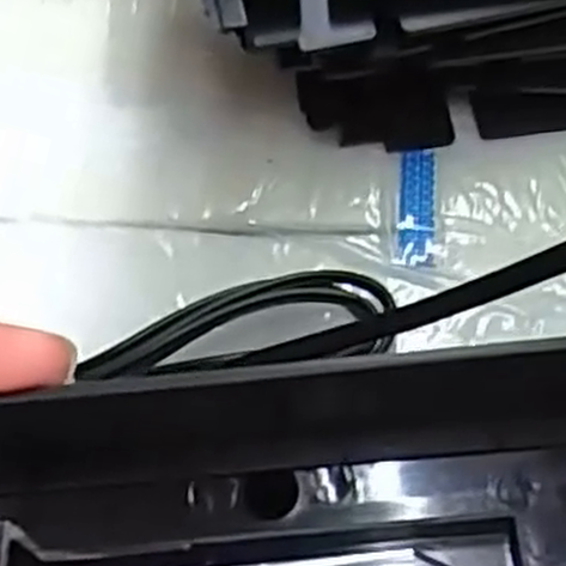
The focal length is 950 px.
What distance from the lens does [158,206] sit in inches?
13.41

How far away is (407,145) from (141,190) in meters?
0.098

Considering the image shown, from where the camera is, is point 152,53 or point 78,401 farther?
point 152,53

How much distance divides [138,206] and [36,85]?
0.265ft

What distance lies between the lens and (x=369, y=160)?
0.343 meters

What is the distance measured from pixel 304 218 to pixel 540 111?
0.093 metres

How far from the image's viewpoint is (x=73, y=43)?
0.390 m

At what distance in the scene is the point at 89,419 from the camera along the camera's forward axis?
165 mm

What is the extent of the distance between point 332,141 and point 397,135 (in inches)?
0.94

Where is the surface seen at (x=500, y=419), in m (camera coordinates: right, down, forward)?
(0.042, 0.026, 0.182)

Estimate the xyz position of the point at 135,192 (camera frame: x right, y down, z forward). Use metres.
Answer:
(-0.054, -0.034, 0.347)

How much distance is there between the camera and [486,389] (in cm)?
17.8

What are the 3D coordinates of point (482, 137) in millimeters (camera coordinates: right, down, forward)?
(73, -53, 340)

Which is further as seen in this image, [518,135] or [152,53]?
[152,53]

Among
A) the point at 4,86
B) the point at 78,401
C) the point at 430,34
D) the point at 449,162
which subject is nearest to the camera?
the point at 78,401

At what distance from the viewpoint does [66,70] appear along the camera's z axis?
38.5 cm

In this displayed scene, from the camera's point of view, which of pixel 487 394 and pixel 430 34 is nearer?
pixel 487 394

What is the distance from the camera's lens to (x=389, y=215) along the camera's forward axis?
13.31 inches

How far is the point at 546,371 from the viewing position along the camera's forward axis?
0.570ft

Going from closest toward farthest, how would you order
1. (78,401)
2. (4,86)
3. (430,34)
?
(78,401) → (430,34) → (4,86)

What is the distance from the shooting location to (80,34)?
15.36 inches

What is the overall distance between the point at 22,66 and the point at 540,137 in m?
0.210

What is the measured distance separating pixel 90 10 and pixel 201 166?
10.1cm
